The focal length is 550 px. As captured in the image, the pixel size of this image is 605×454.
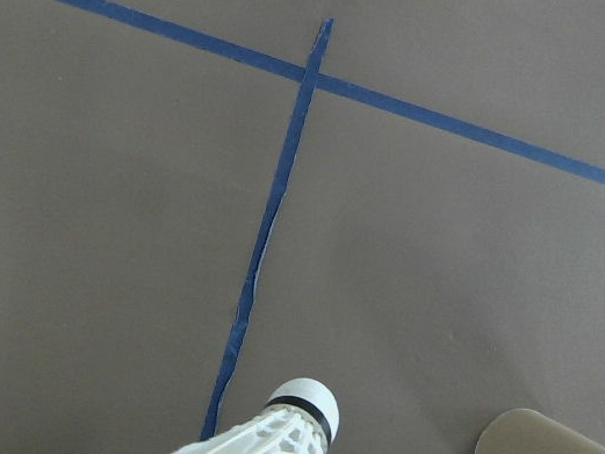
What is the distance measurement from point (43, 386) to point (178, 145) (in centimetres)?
16.6

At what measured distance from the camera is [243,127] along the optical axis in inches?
13.54

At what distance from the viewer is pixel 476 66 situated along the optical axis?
37.4 cm

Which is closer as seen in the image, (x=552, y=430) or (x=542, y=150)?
(x=552, y=430)

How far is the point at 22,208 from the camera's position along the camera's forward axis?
319 millimetres

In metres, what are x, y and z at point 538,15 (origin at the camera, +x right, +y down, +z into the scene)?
(0.161, -0.144, 0.383)

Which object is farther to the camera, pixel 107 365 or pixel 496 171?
pixel 496 171

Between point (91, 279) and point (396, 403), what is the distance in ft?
0.691

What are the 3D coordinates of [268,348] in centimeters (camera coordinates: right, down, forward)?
(-2.1, 7.7, 34.5)

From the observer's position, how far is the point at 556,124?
38.5 centimetres

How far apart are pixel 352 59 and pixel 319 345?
0.186 meters

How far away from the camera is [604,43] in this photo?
1.286 ft

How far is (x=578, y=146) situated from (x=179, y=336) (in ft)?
0.982

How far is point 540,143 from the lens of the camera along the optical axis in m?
0.382

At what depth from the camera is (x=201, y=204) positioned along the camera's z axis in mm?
339

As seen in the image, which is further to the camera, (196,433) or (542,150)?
(542,150)

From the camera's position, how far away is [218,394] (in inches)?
13.34

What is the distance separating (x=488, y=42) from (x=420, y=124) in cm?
7.4

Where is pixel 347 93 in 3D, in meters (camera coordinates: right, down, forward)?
(0.029, -0.086, 0.356)

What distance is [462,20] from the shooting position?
0.372m

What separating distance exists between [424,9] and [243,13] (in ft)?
0.394
